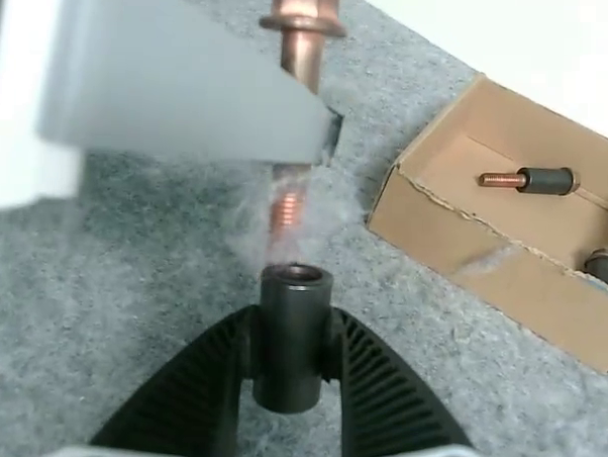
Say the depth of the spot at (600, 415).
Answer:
Roughly 217 mm.
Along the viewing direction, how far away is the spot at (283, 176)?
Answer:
Roughly 119 mm.
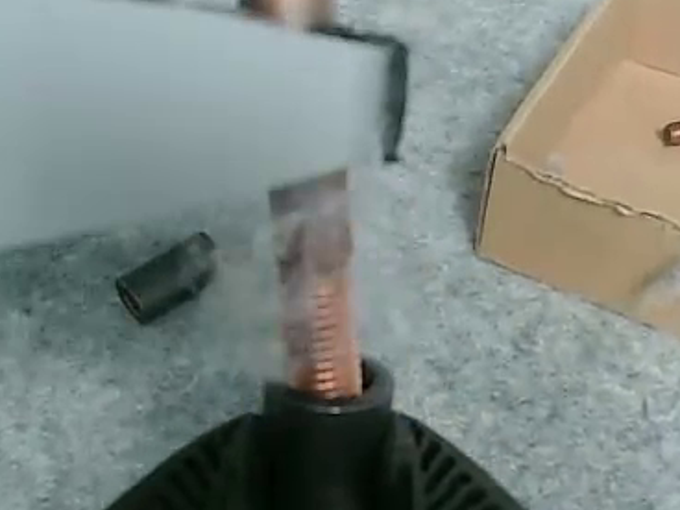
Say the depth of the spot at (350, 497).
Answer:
Roughly 112 mm.
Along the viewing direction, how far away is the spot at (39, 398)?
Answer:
Roughly 261 mm.
